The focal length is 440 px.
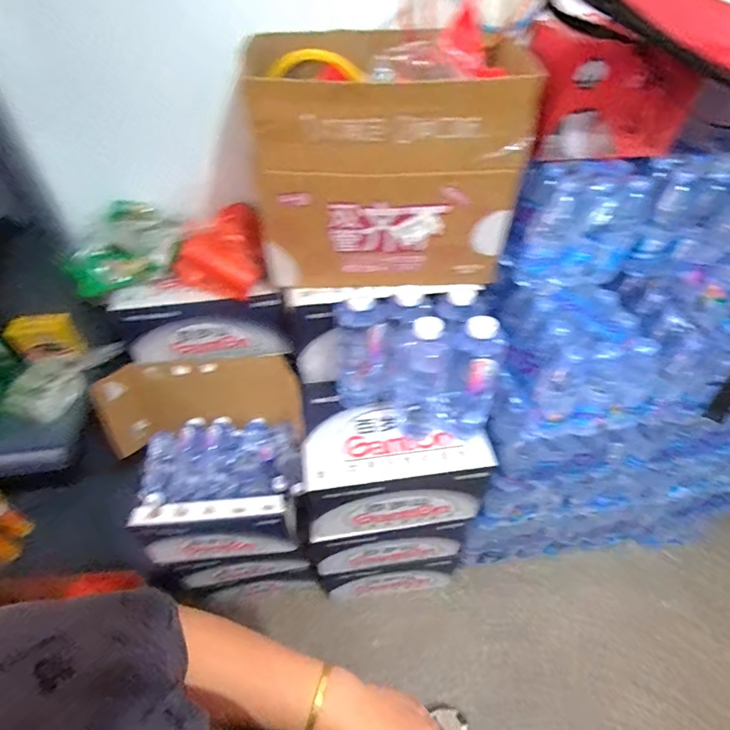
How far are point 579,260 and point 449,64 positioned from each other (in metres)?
0.408

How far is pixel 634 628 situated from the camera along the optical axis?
1272 millimetres

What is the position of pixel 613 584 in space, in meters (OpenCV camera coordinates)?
(0.734, 0.650, 1.307)

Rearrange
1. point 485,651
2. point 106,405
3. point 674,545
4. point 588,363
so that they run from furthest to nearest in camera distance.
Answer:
point 674,545 > point 485,651 > point 106,405 > point 588,363

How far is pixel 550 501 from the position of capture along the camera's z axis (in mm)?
1044

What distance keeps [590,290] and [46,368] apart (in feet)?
3.483

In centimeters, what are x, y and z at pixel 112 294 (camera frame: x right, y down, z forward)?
(-49.2, -13.8, 86.1)

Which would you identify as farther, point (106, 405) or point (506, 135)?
point (106, 405)

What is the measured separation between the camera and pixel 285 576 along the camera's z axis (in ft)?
4.092

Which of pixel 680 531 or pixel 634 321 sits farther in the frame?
pixel 680 531

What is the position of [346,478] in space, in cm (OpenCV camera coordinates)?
(-3.5, 21.6, 84.3)

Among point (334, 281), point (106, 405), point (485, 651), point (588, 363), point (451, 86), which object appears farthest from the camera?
point (485, 651)

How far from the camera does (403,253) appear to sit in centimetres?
80.3

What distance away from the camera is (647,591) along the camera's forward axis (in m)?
1.298

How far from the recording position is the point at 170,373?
95.8 cm

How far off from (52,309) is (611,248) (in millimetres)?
1168

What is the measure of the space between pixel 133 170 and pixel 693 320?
1.204 m

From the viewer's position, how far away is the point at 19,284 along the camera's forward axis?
905 millimetres

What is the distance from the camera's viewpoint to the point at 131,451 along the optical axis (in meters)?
1.027

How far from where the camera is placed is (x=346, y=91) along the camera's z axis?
1.985ft

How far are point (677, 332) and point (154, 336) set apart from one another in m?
0.988

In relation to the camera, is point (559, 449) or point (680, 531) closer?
point (559, 449)

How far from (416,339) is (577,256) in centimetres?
34.1
